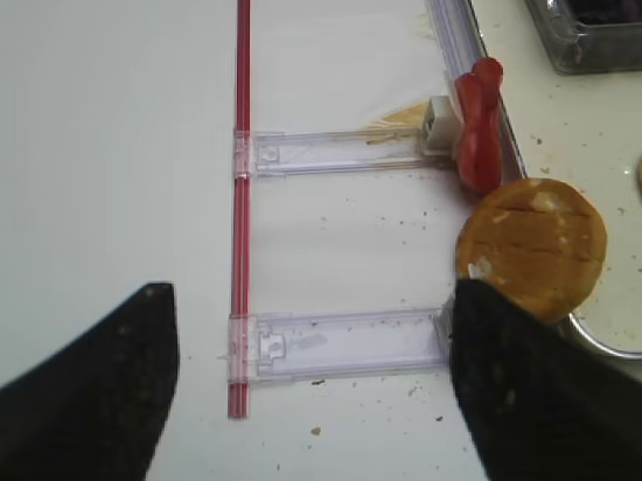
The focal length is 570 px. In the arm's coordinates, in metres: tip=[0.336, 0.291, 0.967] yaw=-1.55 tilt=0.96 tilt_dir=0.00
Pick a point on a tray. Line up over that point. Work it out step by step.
Tray: pixel (581, 129)
Going straight down, the gripper lands at: (298, 469)
Error right in the image ≈ 0.204 m
Error up in the image ≈ 0.219 m
Image right, in the arm's axes = (cos(yaw), sin(yaw)) = (cos(-1.55), sin(-1.55)) = (0.021, -1.000)
Image up, in the arm's axes = (-sin(yaw), cos(yaw)) = (1.000, 0.021)
Move = error right * image right + error up * image up = 0.204 * (0.021, -1.000) + 0.219 * (1.000, 0.021) = (0.223, -0.199) m
Goal = tip + move = (0.336, 0.291) + (0.223, -0.199) = (0.559, 0.092) m
Length of the move = sqrt(0.223^2 + (-0.199)^2) = 0.299 m
Lined up before moving (within 0.02 m)? 0.299 >= 0.02, so no
